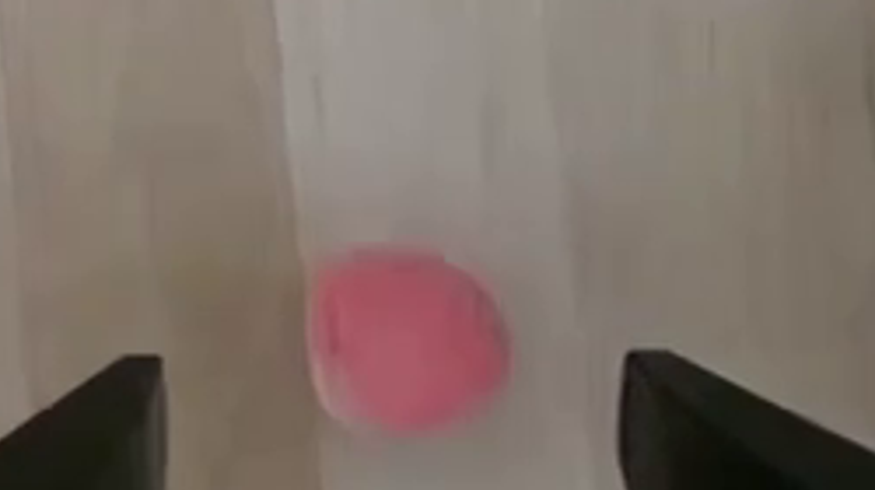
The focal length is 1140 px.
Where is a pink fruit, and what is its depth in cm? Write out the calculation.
Location: (407, 337)
Edge pixels: (309, 339), (509, 339)
Apparent size = 509 − 309 = 200 px
Physical size ≈ 3.1 cm
Distance from the camera = focal length × physical size ÷ apparent size = 1140 × 3.1 ÷ 200 = 17.7 cm
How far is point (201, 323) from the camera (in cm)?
19.3
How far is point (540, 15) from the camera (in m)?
0.20
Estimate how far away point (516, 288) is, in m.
0.20
